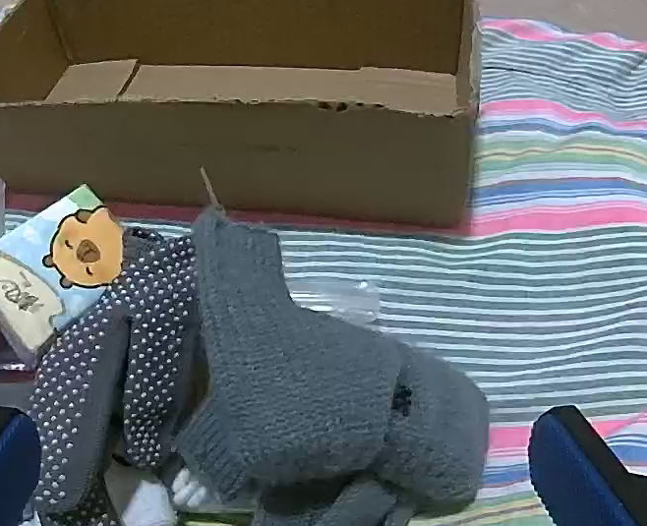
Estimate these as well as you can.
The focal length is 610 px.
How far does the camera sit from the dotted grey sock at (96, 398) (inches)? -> approx. 6.6 in
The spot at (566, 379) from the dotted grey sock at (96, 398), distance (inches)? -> approx. 6.5 in
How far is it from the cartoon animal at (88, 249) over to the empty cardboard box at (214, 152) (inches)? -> approx. 2.5 in
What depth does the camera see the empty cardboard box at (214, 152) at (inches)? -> approx. 9.6 in
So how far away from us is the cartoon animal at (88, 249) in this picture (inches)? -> approx. 8.9 in
